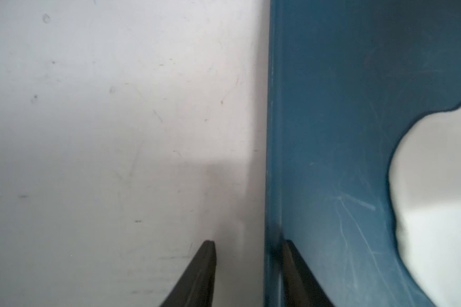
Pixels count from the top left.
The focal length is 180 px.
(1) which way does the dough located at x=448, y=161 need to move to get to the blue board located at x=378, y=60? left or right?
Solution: Left
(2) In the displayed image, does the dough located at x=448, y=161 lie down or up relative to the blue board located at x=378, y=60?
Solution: Down
